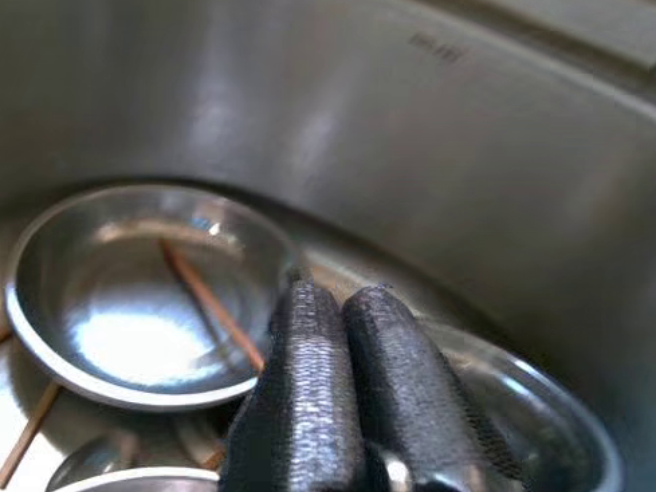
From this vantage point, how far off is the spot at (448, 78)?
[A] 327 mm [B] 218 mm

[A] 327 mm

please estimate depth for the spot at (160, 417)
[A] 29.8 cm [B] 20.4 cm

[A] 29.8 cm

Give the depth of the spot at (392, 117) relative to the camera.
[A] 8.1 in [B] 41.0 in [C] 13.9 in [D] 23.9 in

[C] 13.9 in

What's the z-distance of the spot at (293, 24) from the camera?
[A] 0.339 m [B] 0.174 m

[A] 0.339 m

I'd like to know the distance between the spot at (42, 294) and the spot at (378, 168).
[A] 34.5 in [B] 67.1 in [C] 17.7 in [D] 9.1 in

[D] 9.1 in

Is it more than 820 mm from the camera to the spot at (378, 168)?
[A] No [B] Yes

[A] No

